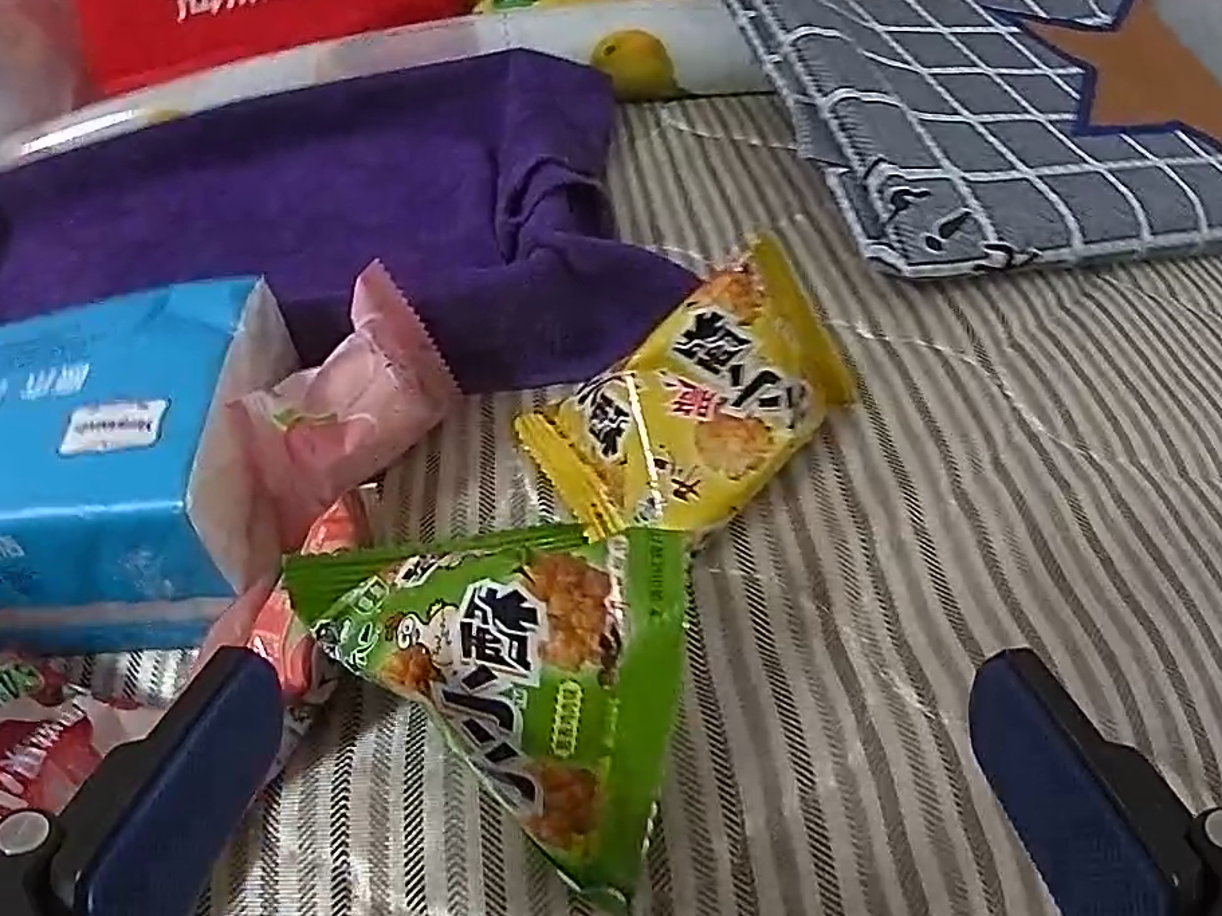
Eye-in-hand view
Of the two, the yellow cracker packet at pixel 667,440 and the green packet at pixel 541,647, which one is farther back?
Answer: The farther one is the yellow cracker packet.
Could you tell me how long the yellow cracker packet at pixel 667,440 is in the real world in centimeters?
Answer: Around 7.9 cm, longest side.
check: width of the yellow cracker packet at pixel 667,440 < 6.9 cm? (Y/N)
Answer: Y
